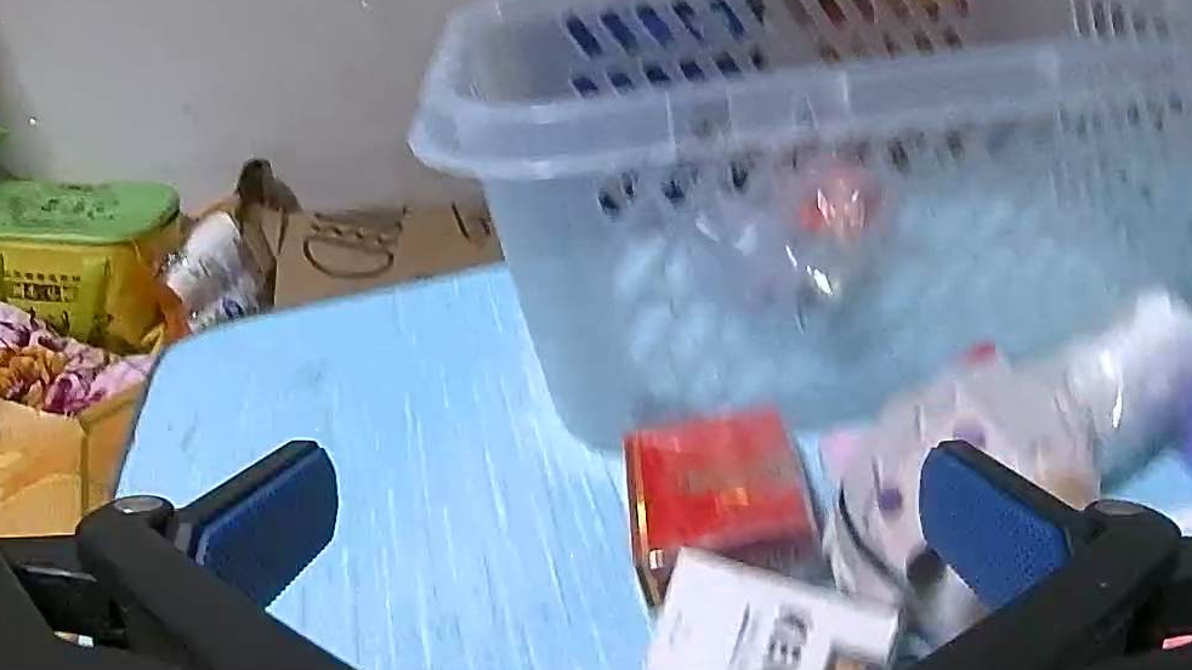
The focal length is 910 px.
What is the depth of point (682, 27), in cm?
39.0
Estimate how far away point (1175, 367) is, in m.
0.241
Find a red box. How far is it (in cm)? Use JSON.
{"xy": [724, 486], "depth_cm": 24.2}
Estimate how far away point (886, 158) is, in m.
0.240
